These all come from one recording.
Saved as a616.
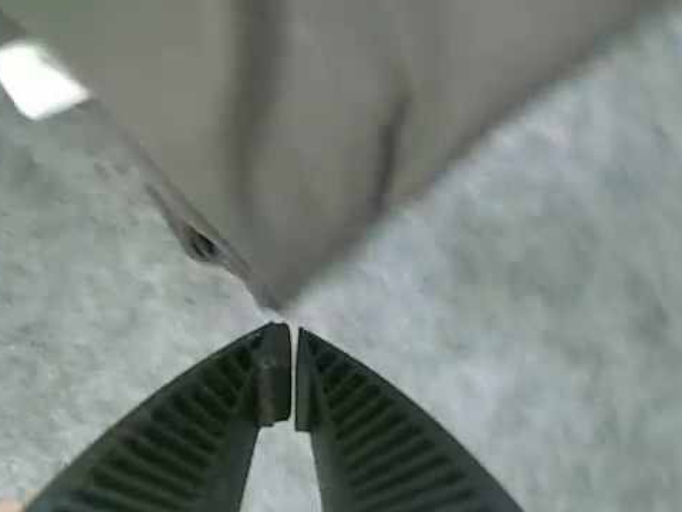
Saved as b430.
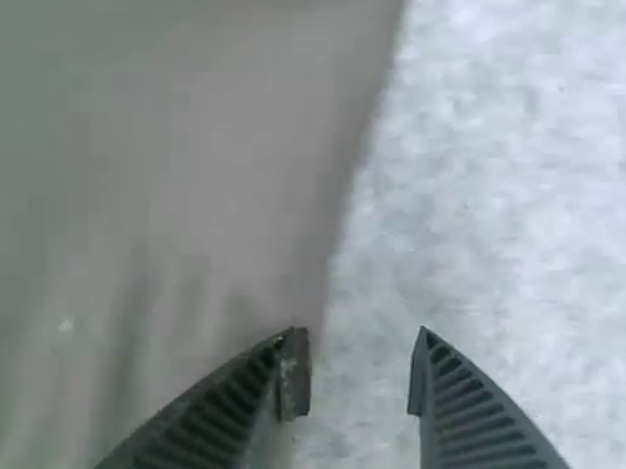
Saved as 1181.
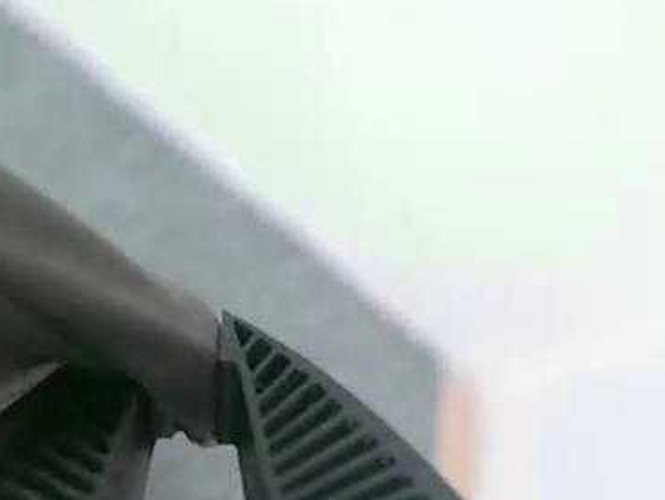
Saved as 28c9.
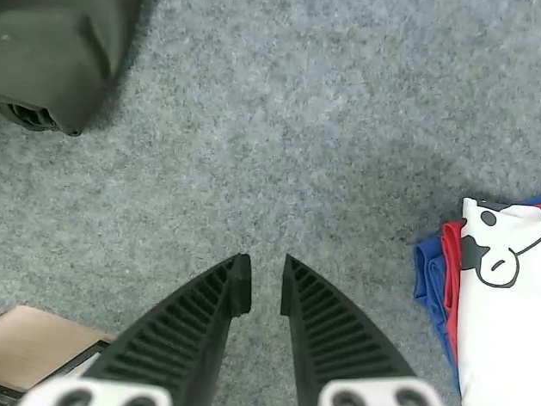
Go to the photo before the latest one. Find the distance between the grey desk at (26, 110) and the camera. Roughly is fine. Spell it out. Four hundred ninety-two millimetres
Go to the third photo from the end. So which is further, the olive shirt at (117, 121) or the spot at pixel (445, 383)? The olive shirt at (117, 121)
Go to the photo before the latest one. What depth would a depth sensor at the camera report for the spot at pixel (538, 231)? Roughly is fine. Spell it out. Five hundred ninety-nine millimetres
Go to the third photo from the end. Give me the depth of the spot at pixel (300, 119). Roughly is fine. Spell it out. One hundred fifty-six millimetres
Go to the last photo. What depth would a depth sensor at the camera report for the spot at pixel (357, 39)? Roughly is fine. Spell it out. Two hundred sixty-one millimetres
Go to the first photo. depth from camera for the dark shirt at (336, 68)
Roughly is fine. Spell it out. One hundred eighty millimetres
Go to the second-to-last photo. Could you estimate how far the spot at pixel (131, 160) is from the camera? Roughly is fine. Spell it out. Five hundred forty-one millimetres
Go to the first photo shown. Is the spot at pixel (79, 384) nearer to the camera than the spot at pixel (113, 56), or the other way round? The spot at pixel (113, 56)
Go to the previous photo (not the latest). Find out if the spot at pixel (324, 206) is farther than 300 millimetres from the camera Yep
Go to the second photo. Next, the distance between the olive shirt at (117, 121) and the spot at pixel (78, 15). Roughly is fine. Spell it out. Twenty-three millimetres
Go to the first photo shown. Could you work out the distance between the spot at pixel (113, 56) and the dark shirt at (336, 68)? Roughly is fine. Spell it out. Sixty-two millimetres
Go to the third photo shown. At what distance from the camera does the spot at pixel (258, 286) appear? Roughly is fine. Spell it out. Five hundred eighty-nine millimetres
